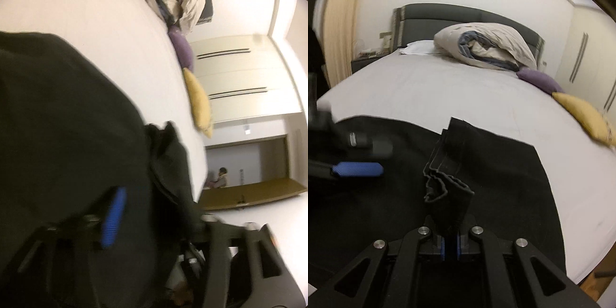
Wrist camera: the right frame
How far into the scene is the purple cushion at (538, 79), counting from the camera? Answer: around 79.5 centimeters
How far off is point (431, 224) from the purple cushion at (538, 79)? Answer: around 104.2 centimeters
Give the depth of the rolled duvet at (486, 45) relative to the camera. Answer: around 81.9 centimeters
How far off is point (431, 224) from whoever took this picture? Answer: around 8.9 centimeters
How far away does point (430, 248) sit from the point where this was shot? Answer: around 6.8 centimeters
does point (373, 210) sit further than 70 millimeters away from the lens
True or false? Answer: true
